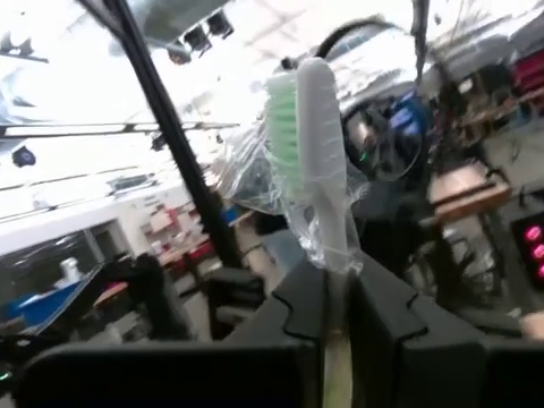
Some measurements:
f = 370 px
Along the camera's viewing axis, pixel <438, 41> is 4.9 m out.
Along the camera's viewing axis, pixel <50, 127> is 3.4 m out.
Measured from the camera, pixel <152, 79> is 0.7 m away.
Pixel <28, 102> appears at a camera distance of 3.1 m.
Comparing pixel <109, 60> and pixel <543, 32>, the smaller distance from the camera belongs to pixel <109, 60>.
